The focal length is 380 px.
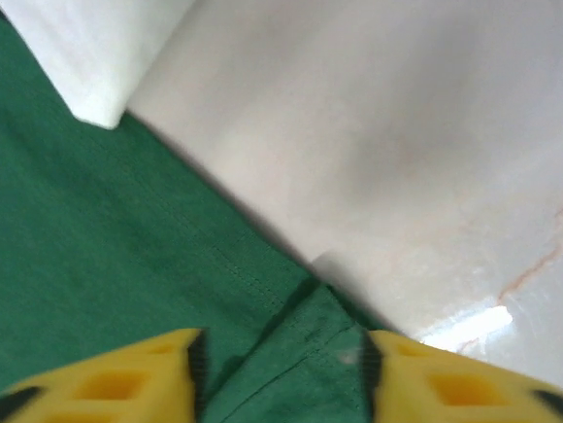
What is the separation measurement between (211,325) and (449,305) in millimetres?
91

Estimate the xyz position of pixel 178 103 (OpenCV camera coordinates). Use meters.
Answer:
(-0.035, -0.037, 0.130)

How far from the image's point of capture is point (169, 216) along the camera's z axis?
0.475ft

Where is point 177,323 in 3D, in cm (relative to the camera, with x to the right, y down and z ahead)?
(-4.4, 4.8, 16.2)

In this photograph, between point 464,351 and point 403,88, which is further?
point 464,351

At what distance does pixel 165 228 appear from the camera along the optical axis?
0.481 ft

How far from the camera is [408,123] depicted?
0.111 meters

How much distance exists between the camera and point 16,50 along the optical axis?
136mm

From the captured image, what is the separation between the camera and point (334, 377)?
14.7cm

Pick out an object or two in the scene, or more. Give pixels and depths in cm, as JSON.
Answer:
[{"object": "green t-shirt", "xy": [87, 261], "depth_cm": 16.5}]

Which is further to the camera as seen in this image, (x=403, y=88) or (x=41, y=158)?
(x=41, y=158)

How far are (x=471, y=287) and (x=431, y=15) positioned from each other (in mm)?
82

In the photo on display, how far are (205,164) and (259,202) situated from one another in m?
0.024

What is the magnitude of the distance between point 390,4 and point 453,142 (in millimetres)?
42

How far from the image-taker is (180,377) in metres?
0.078

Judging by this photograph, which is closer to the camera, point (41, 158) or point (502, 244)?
point (502, 244)

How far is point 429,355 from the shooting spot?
77mm

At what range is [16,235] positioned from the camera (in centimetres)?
17.4
